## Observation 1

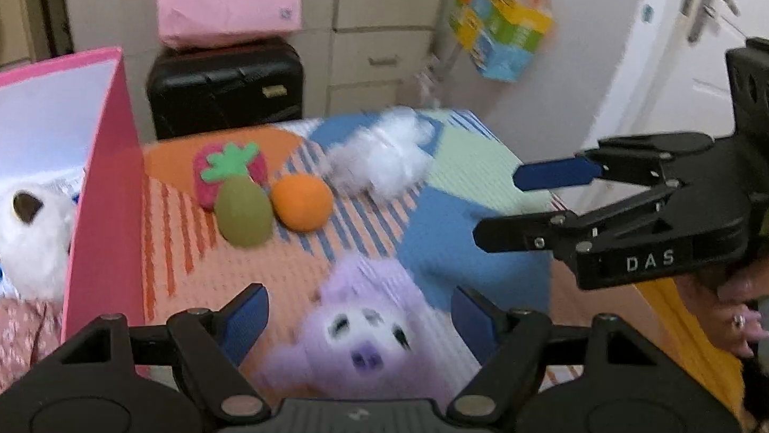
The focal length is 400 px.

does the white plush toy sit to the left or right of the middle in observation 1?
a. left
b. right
a
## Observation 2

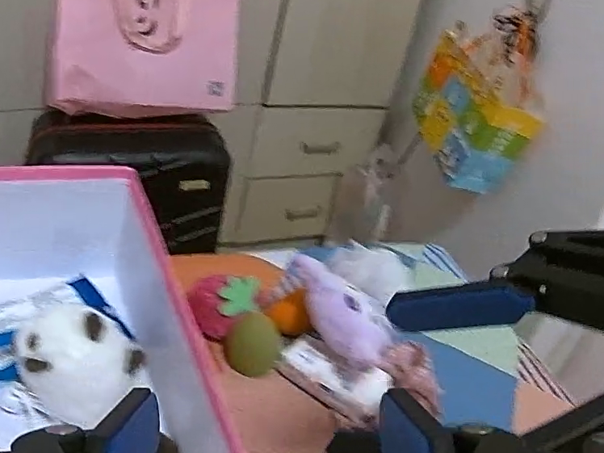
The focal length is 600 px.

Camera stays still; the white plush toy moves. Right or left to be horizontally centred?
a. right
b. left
a
